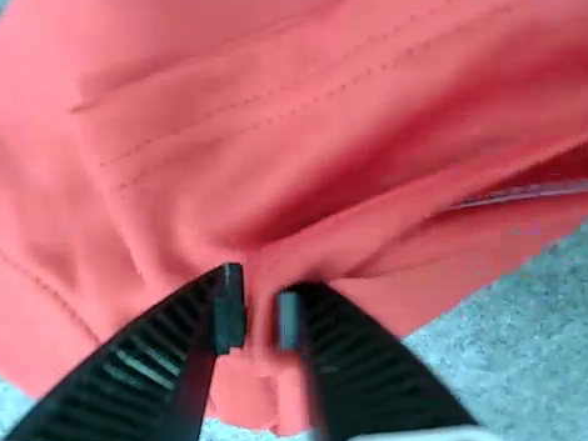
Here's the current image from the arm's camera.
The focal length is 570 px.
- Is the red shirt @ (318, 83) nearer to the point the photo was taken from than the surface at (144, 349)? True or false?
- false
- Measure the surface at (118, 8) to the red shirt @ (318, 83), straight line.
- 0.046 m
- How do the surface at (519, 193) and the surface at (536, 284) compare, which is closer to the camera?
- the surface at (519, 193)
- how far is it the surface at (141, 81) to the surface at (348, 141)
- 0.048 m
